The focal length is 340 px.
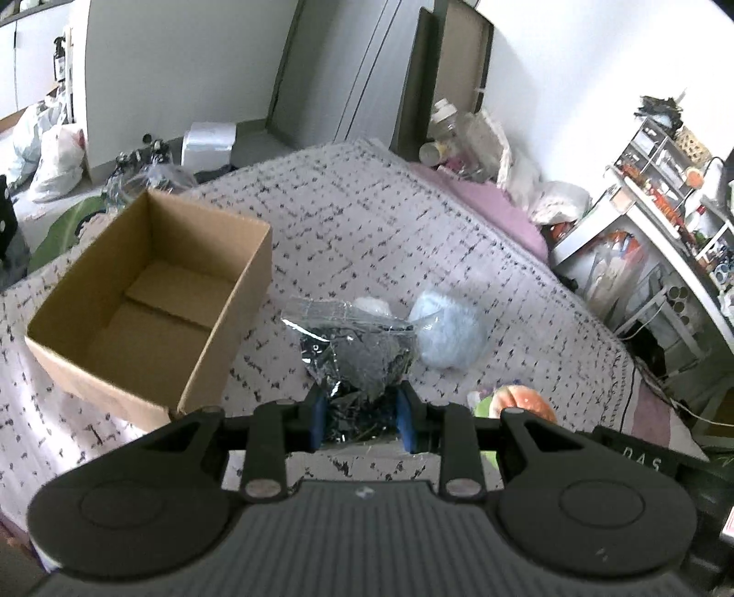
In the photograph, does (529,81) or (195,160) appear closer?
(529,81)

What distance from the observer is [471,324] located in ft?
1.09

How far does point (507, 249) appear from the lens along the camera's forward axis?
0.57 meters

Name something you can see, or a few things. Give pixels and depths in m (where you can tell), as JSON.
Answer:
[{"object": "cluttered white shelf", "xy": [665, 221]}, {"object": "patterned bedspread", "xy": [367, 221], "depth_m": 0.497}]

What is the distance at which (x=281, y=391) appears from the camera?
0.30 m

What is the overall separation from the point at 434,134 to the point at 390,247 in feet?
1.49

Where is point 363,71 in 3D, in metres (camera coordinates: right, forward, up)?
(-0.001, 1.079, 0.896)

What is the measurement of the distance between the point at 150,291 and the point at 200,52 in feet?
3.92

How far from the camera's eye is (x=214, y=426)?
81 mm

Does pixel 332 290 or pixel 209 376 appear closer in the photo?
pixel 209 376

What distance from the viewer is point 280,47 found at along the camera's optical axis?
46.19 inches

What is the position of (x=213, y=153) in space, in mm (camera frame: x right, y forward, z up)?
(-555, 1088, 566)

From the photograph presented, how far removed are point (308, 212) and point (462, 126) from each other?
0.50 m

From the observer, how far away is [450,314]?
33.0 cm

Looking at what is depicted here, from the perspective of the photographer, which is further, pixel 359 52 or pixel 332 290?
pixel 359 52

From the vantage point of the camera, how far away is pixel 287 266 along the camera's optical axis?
1.314 feet

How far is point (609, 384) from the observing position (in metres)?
0.44

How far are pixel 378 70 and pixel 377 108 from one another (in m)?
0.16
